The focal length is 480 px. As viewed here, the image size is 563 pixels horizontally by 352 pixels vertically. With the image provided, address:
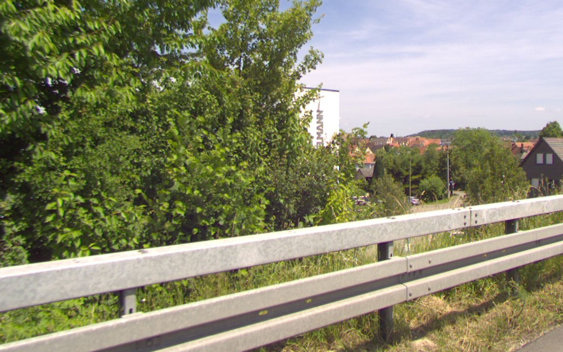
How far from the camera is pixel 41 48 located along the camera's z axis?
5.46 meters

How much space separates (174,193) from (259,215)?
147cm

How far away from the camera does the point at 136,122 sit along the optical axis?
6577 mm

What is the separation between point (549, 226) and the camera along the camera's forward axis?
6006 mm

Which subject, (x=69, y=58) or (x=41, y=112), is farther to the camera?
(x=69, y=58)

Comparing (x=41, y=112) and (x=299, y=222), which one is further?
(x=299, y=222)

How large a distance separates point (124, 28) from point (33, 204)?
2.59m

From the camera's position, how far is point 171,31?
24.2 feet

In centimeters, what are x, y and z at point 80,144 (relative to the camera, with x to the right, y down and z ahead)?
(-258, -39, 632)

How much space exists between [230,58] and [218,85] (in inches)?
42.3

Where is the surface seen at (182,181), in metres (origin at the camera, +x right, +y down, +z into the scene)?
(-1.23, 0.05, 6.10)

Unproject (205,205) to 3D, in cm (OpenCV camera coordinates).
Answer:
(-86, 32, 561)

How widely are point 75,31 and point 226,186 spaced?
3124 mm

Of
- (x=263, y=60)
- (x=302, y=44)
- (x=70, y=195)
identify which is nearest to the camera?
(x=70, y=195)

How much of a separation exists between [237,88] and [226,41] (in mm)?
696

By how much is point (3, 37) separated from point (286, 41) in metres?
3.83

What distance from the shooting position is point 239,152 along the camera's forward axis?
7.27 metres

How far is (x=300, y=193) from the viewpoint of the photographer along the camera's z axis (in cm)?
787

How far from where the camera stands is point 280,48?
7655 millimetres

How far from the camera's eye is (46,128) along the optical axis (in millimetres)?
6193

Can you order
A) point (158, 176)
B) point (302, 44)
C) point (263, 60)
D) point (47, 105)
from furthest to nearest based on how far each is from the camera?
point (302, 44), point (263, 60), point (47, 105), point (158, 176)

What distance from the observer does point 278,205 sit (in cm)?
724
